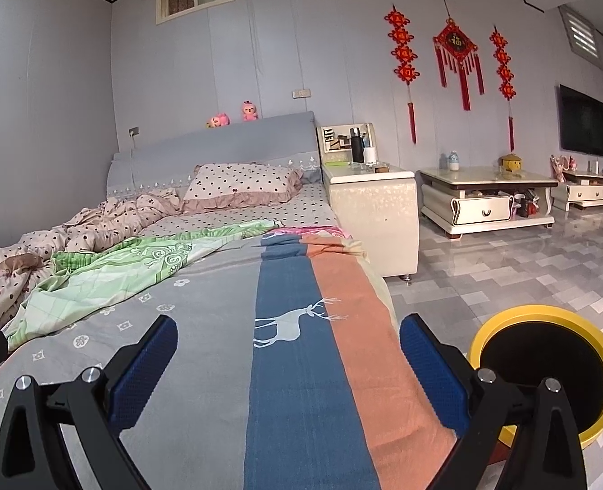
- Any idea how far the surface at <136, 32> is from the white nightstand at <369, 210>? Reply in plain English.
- Just about 2.97m.
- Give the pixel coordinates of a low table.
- <486, 201>
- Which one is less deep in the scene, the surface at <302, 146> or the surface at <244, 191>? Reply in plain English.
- The closer one is the surface at <244, 191>.
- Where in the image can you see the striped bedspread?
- <302, 373>
